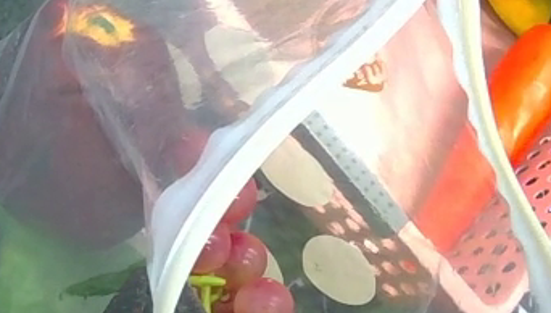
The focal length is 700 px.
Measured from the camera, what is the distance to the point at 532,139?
42.6 centimetres

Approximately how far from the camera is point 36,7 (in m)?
0.346

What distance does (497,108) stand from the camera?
41.6cm

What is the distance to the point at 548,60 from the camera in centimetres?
42.4

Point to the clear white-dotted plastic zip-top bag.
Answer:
(210, 87)

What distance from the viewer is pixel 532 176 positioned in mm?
406
